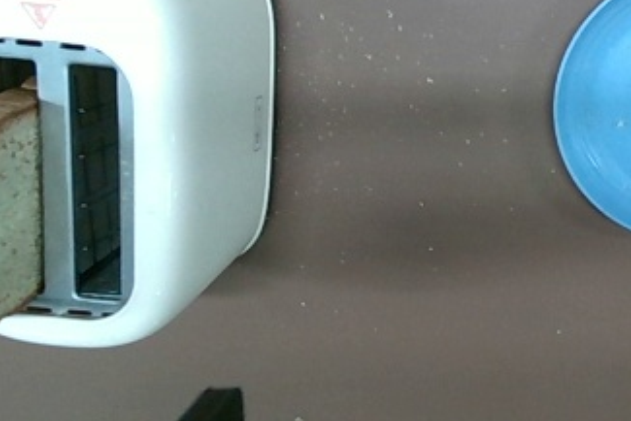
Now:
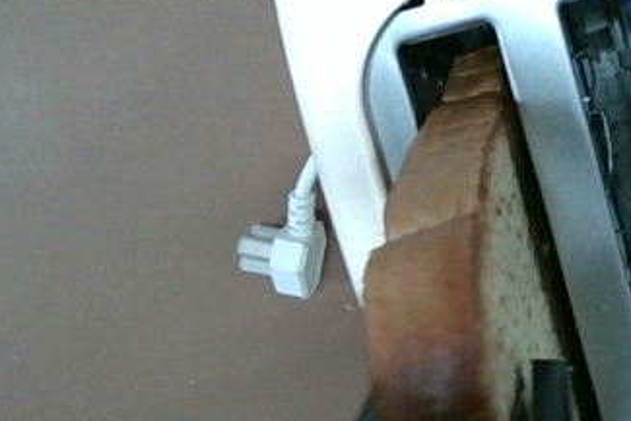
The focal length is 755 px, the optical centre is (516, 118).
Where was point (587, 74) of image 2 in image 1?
[80, 99]
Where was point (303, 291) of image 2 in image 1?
out of view
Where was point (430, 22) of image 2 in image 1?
[5, 51]
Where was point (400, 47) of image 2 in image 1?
out of view
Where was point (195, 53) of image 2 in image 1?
out of view
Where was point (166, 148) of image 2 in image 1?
out of view
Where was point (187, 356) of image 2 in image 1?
out of view
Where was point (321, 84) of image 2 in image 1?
out of view
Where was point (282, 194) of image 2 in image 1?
out of view
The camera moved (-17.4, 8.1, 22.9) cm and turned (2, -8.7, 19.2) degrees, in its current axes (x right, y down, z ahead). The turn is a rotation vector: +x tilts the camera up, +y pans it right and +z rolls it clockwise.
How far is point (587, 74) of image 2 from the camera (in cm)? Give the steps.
Match in image 1: (80, 99)
Lens distortion: small
Without the rotation = (80, 99) rotated by (-2, 8.7, -19.2) degrees = (239, 242)
Parallax in x = 239 − 587 = -348 px
Pixels from centre = 239 − 516 = -277 px
Depth = (focal length × move right − pixels from centre × move ahead) ÷ parallax = (755 × (-17.4) − (-277) × 22.9) ÷ (-348) = (-13137 − (-6343.3)) ÷ (-348) = -6793.7 ÷ (-348) = 19.5 cm
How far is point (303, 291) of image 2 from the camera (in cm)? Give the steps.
Match in image 1: out of view, so can't triangulate
Depth ≈ 34.9 cm
